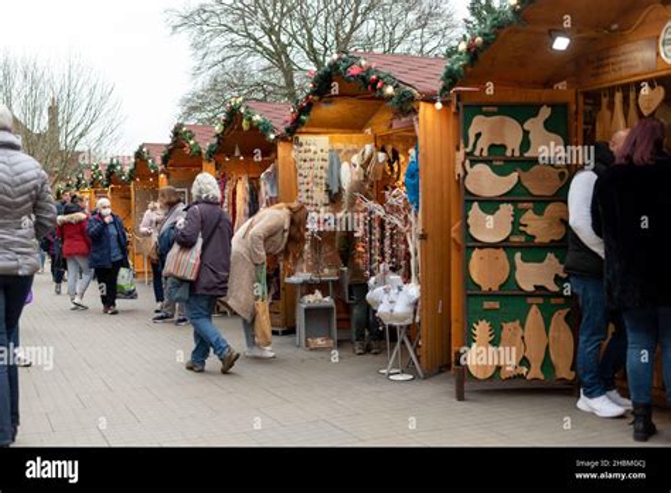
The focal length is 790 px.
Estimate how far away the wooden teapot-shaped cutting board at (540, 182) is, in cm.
613.3
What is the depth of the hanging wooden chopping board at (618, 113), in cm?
615.6
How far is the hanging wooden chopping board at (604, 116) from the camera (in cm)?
634.4
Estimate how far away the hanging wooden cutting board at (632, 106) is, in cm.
609.8
